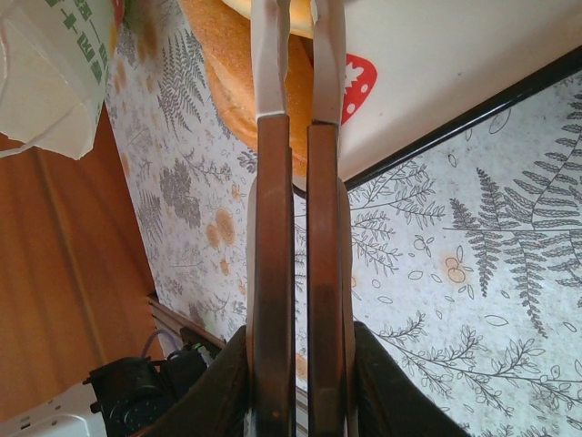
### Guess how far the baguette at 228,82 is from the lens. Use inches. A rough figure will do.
8in

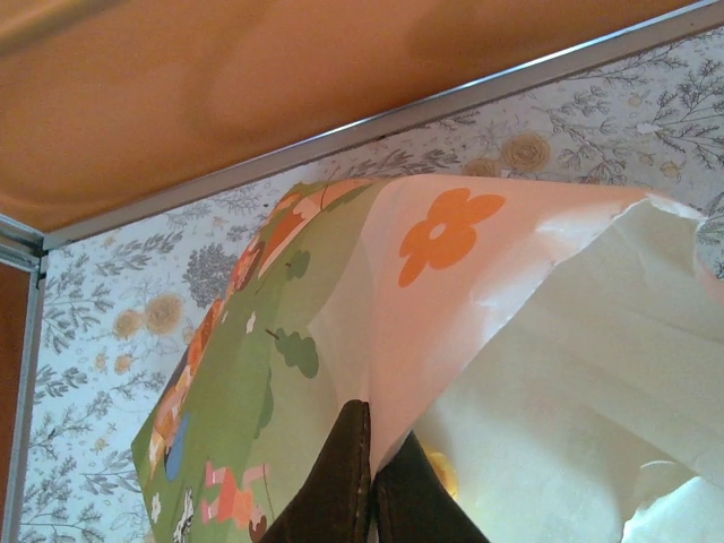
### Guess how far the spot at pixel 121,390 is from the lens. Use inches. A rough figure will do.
16in

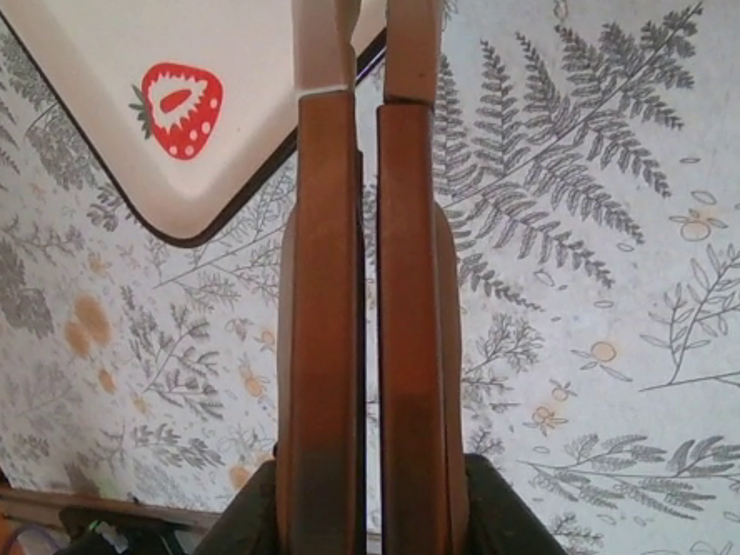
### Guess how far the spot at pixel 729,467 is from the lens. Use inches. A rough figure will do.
9in

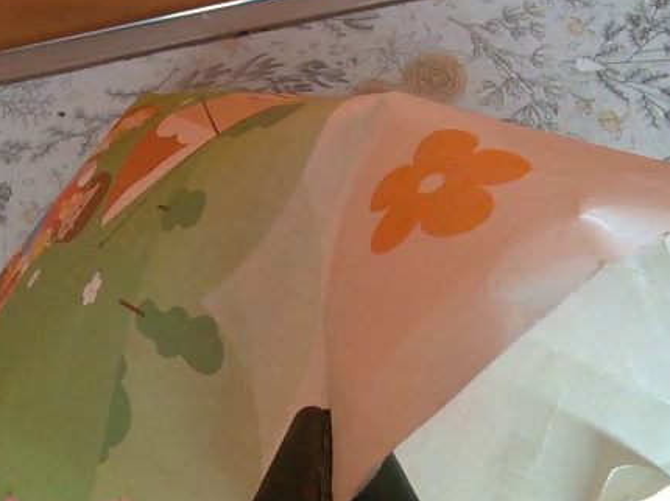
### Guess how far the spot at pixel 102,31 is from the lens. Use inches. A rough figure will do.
16in

